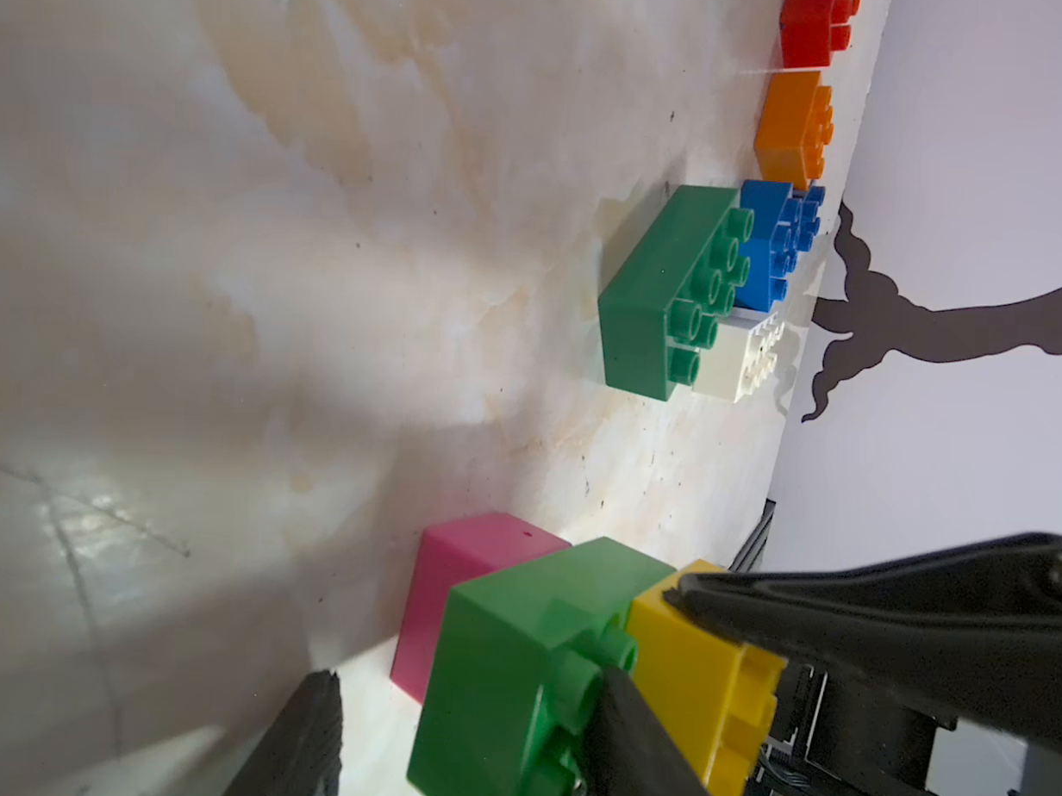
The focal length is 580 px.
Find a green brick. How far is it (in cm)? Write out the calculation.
Location: (534, 621)
Opposite edges: (437, 647), (590, 714)
Apparent span = √((590 - 437)² + (714 - 647)²) = 167 px
Actual span ≈ 2.4 cm
Depth = focal length · actual span / apparent span = 580 · 2.4 / 167 = 8.3 cm
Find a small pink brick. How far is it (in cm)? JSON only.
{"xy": [477, 545], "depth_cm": 11.2}
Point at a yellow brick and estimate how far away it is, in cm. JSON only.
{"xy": [706, 682], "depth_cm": 9.4}
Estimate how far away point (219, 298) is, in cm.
6.7
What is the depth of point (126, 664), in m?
0.07
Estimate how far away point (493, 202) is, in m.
0.11
